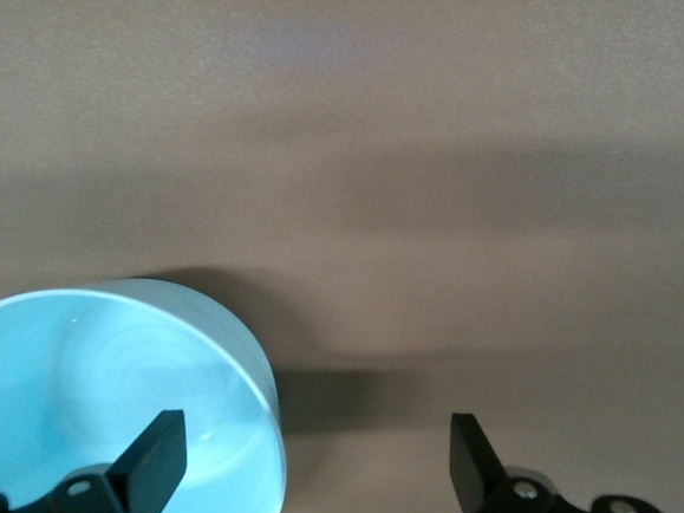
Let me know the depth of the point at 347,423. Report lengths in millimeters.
192mm
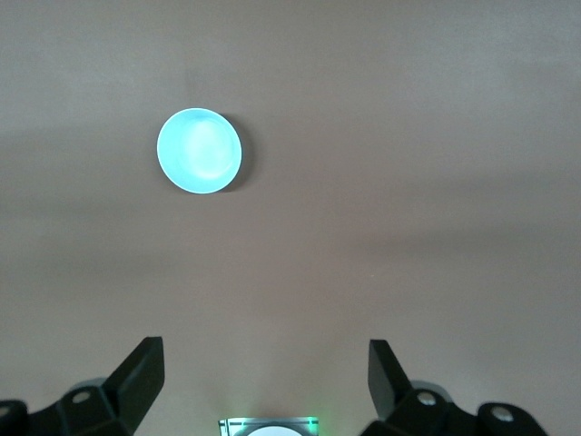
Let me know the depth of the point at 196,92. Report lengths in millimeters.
513mm
